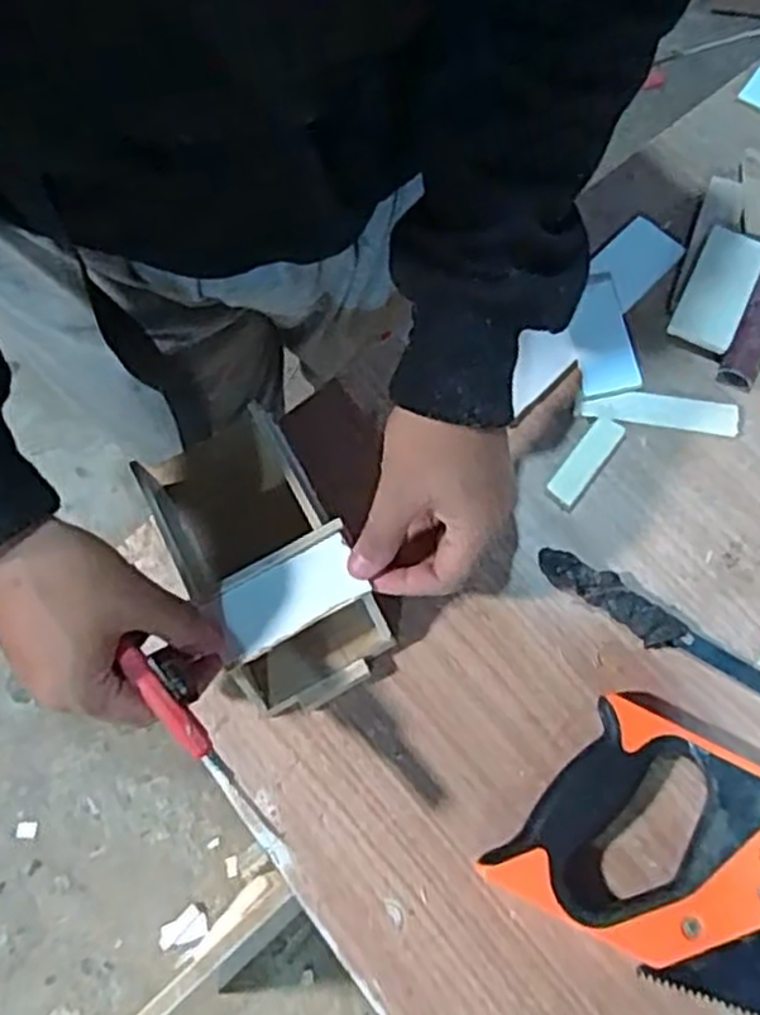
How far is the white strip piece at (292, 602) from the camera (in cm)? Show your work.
Edge pixels: (221, 620), (351, 549)
True size ≈ 7.9 cm
Apparent size = √((351 - 221)² + (620 - 549)²) = 148 px
Focal length ≈ 850 px
Distance from the camera = focal length × true size / apparent size = 850 × 7.9 / 148 = 45.4 cm
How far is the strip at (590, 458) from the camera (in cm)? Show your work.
Edge pixels: (616, 420), (554, 504)
True size ≈ 6.5 cm
Apparent size = √((616 - 554)² + (504 - 420)²) = 104 px
Distance from the camera = focal length × true size / apparent size = 850 × 6.5 / 104 = 53.1 cm
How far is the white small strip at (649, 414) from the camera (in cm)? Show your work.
Edge pixels: (582, 401), (739, 421)
True size ≈ 10.2 cm
Apparent size = √((739 - 582)² + (421 - 401)²) = 158 px
Distance from the camera = focal length × true size / apparent size = 850 × 10.2 / 158 = 54.9 cm
